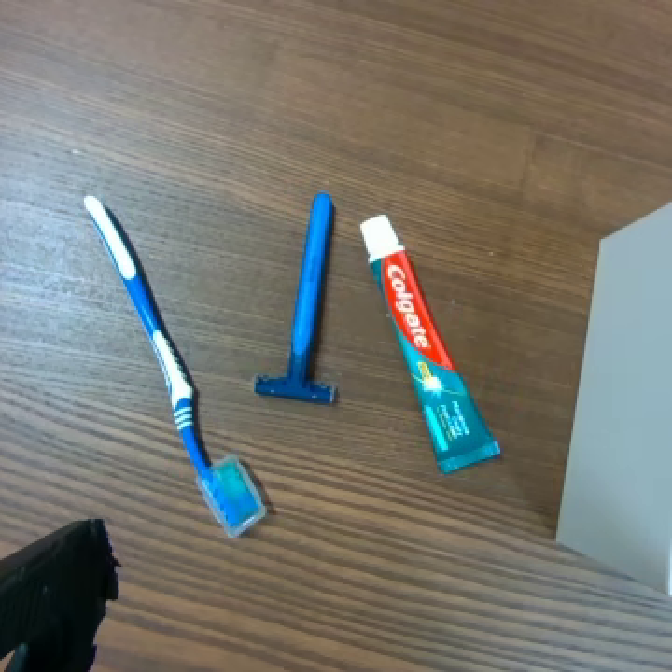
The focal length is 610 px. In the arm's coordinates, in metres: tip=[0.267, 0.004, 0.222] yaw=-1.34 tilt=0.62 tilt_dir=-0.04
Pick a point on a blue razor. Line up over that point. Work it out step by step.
Blue razor: pixel (294, 385)
Where the gripper would land: (319, 459)
Offset right in the picture ~ -0.015 m
Offset up in the picture ~ 0.040 m
Picture right, in the arm's axes = (cos(yaw), sin(yaw)) = (cos(-1.34), sin(-1.34)) = (0.229, -0.973)
Picture up, in the arm's axes = (-sin(yaw), cos(yaw)) = (0.973, 0.229)
Move = offset right * picture right + offset up * picture up = -0.015 * (0.229, -0.973) + 0.040 * (0.973, 0.229) = (0.035, 0.024) m
Target = tip + move = (0.267, 0.004) + (0.035, 0.024) = (0.302, 0.028) m
Length of the move = sqrt(0.035**2 + 0.024**2) = 0.042 m
Lined up before the move (within 0.02 m)? 0.042 >= 0.02, so no
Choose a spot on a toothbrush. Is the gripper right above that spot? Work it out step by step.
Toothbrush: pixel (223, 478)
Where the gripper would land: (319, 459)
Offset right in the picture ~ -0.049 m
Offset up in the picture ~ -0.008 m
Picture right, in the arm's axes = (cos(yaw), sin(yaw)) = (cos(-1.34), sin(-1.34)) = (0.229, -0.973)
Picture up, in the arm's axes = (-sin(yaw), cos(yaw)) = (0.973, 0.229)
Move = offset right * picture right + offset up * picture up = -0.049 * (0.229, -0.973) + (-0.008) * (0.973, 0.229) = (-0.019, 0.046) m
Target = tip + move = (0.267, 0.004) + (-0.019, 0.046) = (0.248, 0.050) m
Length of the move = sqrt((-0.019)**2 + 0.046**2) = 0.050 m
Lined up (within 0.02 m)? 0.050 >= 0.02, so no
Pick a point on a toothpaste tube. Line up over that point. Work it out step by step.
Toothpaste tube: pixel (463, 441)
Where the gripper would land: (319, 459)
Offset right in the picture ~ 0.076 m
Offset up in the picture ~ 0.011 m
Picture right, in the arm's axes = (cos(yaw), sin(yaw)) = (cos(-1.34), sin(-1.34)) = (0.229, -0.973)
Picture up, in the arm's axes = (-sin(yaw), cos(yaw)) = (0.973, 0.229)
Move = offset right * picture right + offset up * picture up = 0.076 * (0.229, -0.973) + 0.011 * (0.973, 0.229) = (0.028, -0.071) m
Target = tip + move = (0.267, 0.004) + (0.028, -0.071) = (0.295, -0.067) m
Length of the move = sqrt(0.028**2 + (-0.071)**2) = 0.076 m
Lined up before the move (within 0.02 m)? 0.076 >= 0.02, so no
